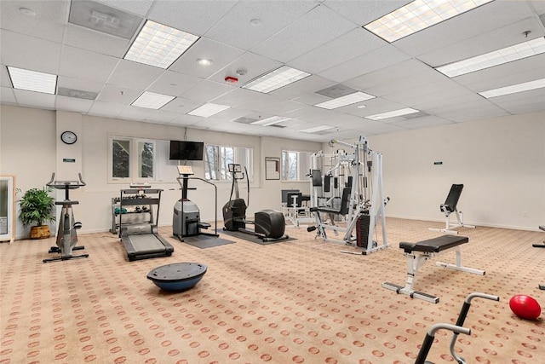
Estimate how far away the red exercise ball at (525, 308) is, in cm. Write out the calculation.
Endpoints: (509, 306), (540, 307)
Physical size ≈ 28.0 cm
Size in pixels = √((540 − 509)² + (307 − 306)²) = 31 px
Focal length ≈ 290 px
Distance from the camera = focal length × physical size / size in pixels = 290 × 28.0 / 31 = 261.9 cm
